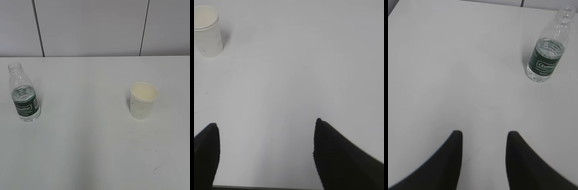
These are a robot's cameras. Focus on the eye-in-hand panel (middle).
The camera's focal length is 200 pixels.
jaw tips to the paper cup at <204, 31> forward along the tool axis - 31 centimeters
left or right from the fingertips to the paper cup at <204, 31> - left
